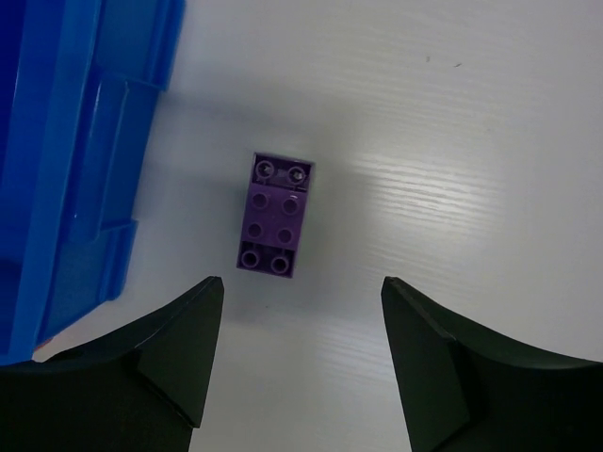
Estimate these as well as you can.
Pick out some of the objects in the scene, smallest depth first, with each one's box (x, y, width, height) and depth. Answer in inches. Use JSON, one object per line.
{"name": "blue plastic bin", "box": [0, 0, 184, 364], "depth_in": 5.3}
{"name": "purple lego brick", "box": [237, 153, 76, 125], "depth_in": 7.6}

